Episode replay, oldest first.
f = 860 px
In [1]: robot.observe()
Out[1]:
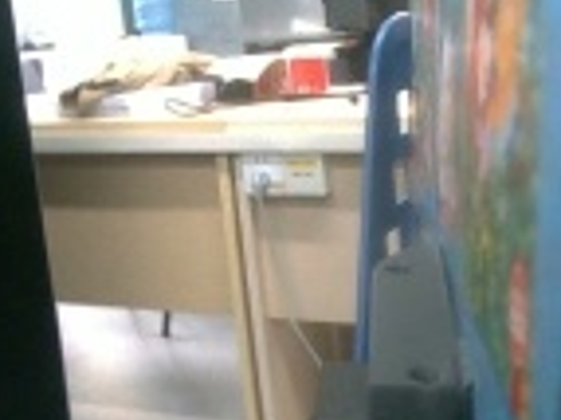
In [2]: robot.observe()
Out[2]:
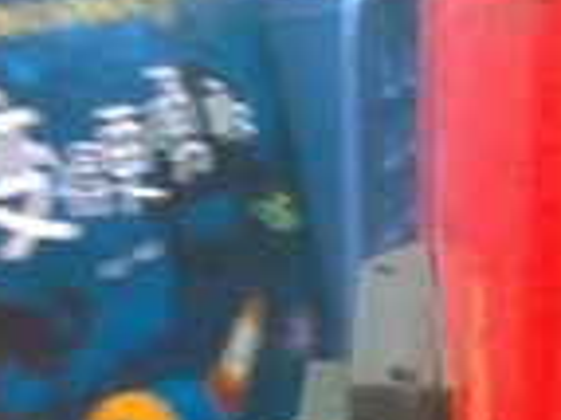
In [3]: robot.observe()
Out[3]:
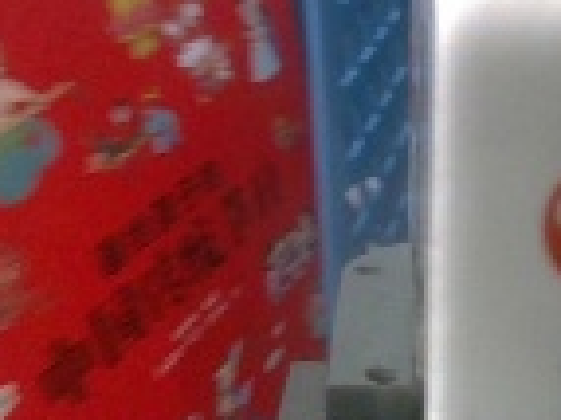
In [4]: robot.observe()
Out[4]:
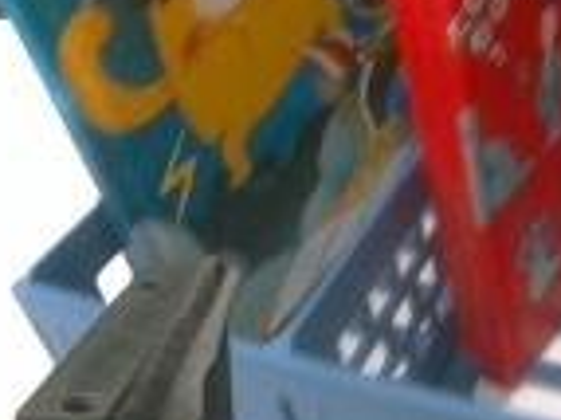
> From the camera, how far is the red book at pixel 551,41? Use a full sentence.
From the lens, the red book at pixel 551,41 is about 0.2 m away.
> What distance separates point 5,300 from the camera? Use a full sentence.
Seen from the camera, point 5,300 lies at a depth of 0.4 m.
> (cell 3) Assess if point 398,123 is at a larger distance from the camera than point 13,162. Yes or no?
Yes.
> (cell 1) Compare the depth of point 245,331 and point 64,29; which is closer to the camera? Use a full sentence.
In the comparison between point 245,331 and point 64,29, the closer to the camera is point 245,331.
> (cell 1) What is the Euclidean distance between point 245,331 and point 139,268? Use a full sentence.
The Euclidean distance from point 245,331 to point 139,268 measures 0.3 m.
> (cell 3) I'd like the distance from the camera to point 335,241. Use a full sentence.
Point 335,241 appears at a camera distance of 0.2 m.
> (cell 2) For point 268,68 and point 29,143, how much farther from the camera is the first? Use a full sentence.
The depth gap between point 29,143 and the farther point 268,68 is 0.1 m.
